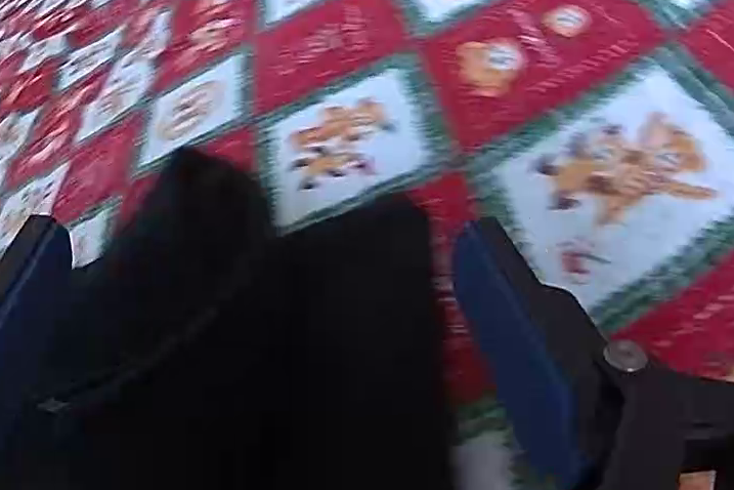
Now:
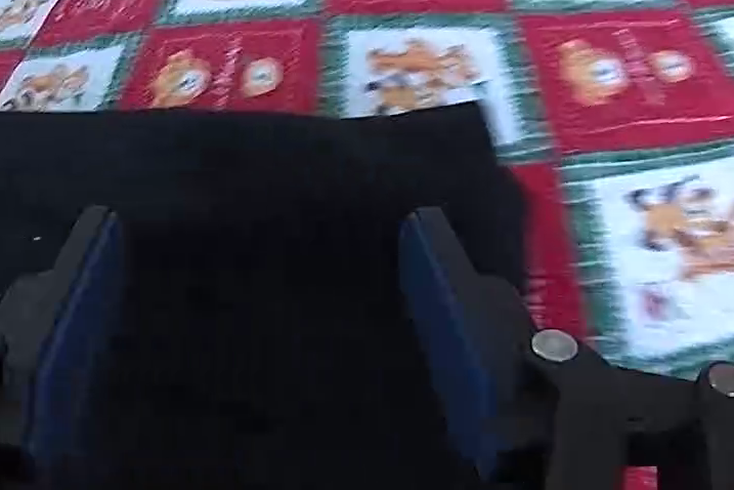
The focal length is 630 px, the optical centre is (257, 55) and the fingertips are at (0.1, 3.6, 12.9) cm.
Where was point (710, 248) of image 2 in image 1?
[626, 182]
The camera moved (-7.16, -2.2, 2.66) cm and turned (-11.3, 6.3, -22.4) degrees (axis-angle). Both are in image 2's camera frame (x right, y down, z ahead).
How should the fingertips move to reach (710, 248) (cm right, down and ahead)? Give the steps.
Same point in image 1: (626, 182)
Lens distortion: too large to triangulate
Estimated depth ≈ 16.2 cm
Right of the camera ≈ 15.1 cm
Down from the camera ≈ 6.4 cm
From the fingertips = (right, down, depth) − fingertips = (15.1, 6.4, 16.2) − (0.1, 3.6, 12.9) = (15.0, 2.8, 3.3) cm
Between the fingers? no
